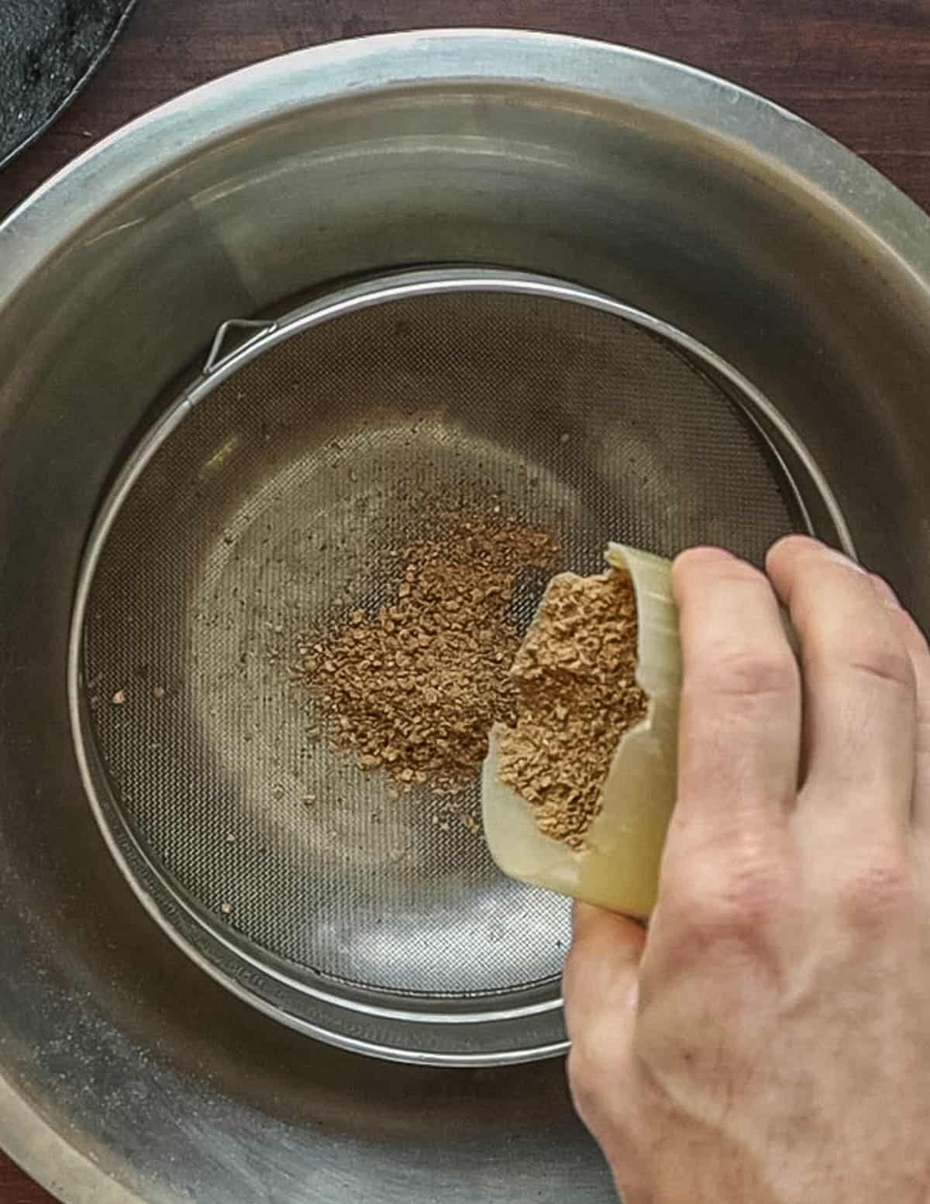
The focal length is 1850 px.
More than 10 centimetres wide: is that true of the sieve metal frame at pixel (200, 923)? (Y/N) Y
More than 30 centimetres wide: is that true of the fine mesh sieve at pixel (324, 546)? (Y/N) N
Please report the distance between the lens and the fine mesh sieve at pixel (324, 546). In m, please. Estimated at 0.483 metres.
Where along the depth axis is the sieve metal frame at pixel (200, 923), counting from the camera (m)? That's 0.470 metres.
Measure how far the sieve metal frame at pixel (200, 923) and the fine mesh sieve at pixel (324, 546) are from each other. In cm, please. I'd say 10.2 centimetres.
